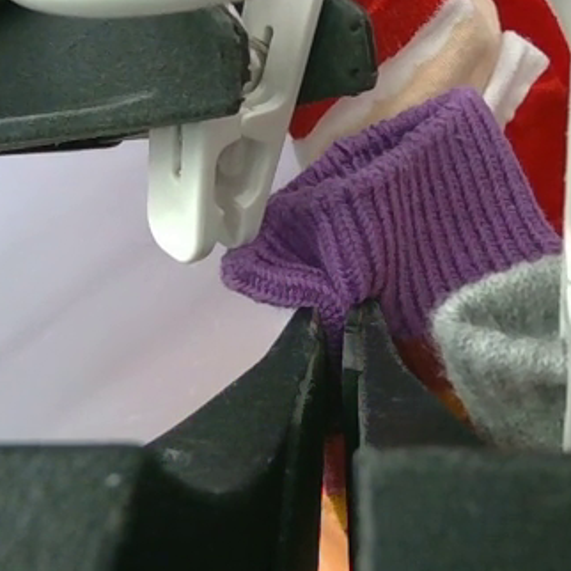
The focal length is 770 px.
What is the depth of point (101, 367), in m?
0.719
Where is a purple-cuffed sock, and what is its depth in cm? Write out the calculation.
Location: (410, 215)
Edges: (279, 304), (513, 154)
Span in the image = sqrt((513 - 279)**2 + (304 - 154)**2) = 278 px
Physical span ~ 5.5 cm
Depth = focal length * physical span / span in the image = 770 * 5.5 / 278 = 15.2 cm
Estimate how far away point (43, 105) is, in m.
0.116
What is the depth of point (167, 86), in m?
0.105
